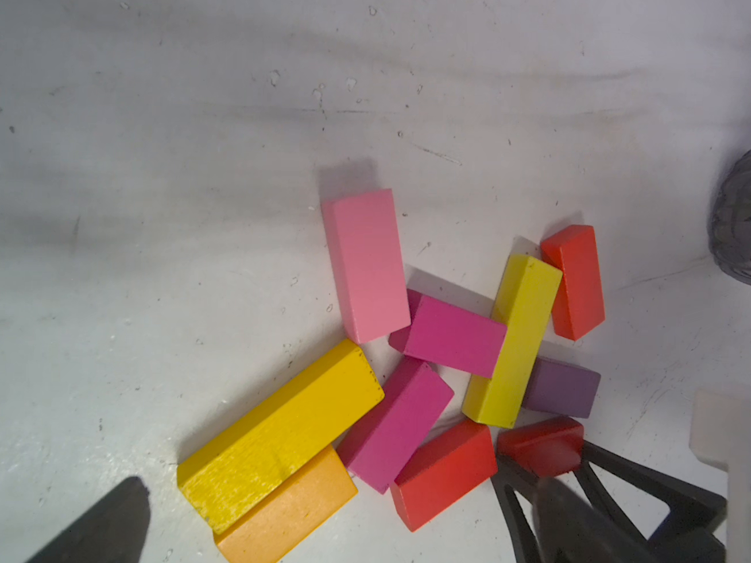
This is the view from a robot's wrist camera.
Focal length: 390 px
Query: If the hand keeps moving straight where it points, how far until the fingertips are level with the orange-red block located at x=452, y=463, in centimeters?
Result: Approx. 7.9 cm
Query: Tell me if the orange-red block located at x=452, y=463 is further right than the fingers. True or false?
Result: True
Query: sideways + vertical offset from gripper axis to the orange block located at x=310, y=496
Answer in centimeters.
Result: Left: 1.6 cm, then down: 7.1 cm
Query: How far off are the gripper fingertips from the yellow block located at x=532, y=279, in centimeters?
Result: Approx. 15.9 cm
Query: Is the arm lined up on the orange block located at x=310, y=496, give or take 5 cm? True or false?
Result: False
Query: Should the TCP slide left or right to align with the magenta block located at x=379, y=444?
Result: Right
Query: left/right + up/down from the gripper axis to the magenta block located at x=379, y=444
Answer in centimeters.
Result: Right: 1.6 cm, then down: 6.0 cm
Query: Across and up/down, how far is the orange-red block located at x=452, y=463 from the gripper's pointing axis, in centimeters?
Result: Right: 5.6 cm, then down: 8.5 cm
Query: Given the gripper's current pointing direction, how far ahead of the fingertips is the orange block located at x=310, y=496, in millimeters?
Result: Approx. 51 mm
